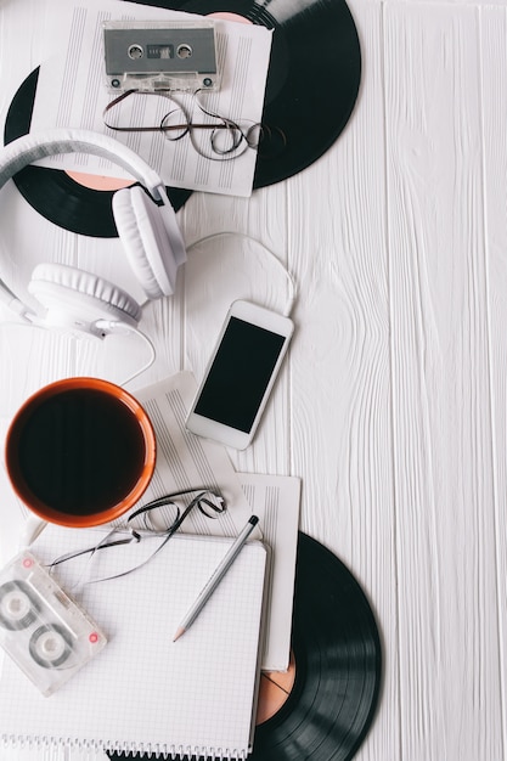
the cassette tape seen at (161, 56) end-to-end length: 10 cm
the smartphone seen at (240, 375) width: 6 cm
required jaw opening for the orange coffee cup seen at (80, 452): 12 cm
depth reading for the cassette tape seen at (161, 56): 97 cm
direct distance the cassette tape seen at (161, 56)–the vinyl record seen at (325, 666): 55 cm
